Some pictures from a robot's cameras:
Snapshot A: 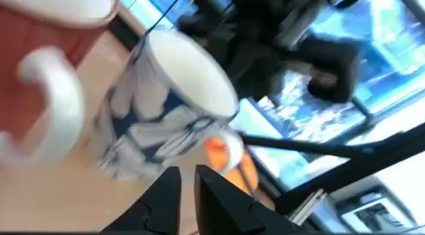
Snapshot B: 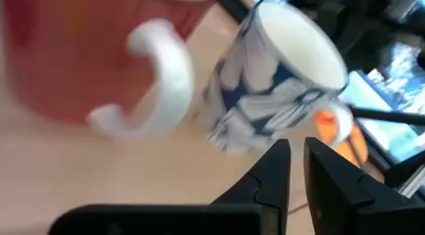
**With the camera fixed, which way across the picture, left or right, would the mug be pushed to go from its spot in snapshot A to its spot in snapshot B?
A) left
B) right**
B

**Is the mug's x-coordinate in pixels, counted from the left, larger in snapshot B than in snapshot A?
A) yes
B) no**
A

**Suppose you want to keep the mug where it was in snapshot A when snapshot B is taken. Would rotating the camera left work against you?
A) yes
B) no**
A

